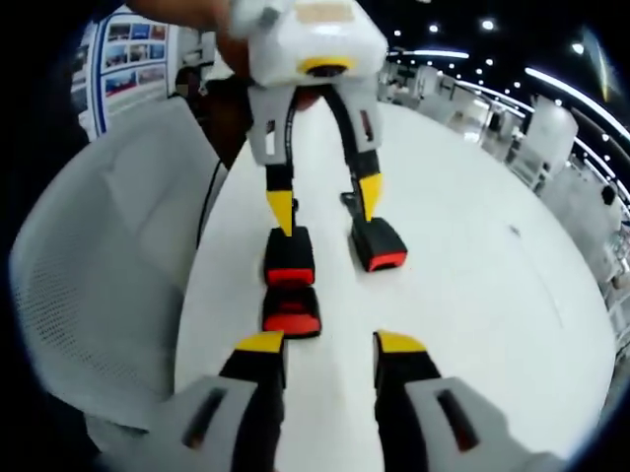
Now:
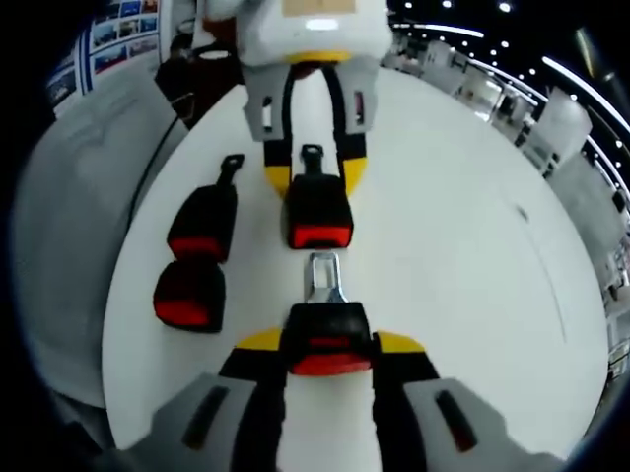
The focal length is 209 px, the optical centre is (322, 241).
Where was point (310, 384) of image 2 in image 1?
hidden
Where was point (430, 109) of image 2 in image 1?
[429, 145]
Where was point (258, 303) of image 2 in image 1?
[345, 313]
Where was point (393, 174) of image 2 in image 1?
[414, 213]
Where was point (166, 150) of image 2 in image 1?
[212, 187]
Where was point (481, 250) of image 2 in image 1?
[483, 263]
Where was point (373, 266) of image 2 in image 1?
[414, 281]
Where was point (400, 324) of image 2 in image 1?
[438, 317]
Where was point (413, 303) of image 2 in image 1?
[443, 302]
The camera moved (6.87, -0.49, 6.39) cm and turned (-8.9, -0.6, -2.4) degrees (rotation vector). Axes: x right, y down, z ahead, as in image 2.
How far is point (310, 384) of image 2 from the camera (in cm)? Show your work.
Match in image 1: hidden, so can't triangulate
Estimated depth ≈ 11.4 cm
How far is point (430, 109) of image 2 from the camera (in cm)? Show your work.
Match in image 1: (429, 145)
Lens distortion: too large to triangulate
Estimated depth ≈ 51.1 cm
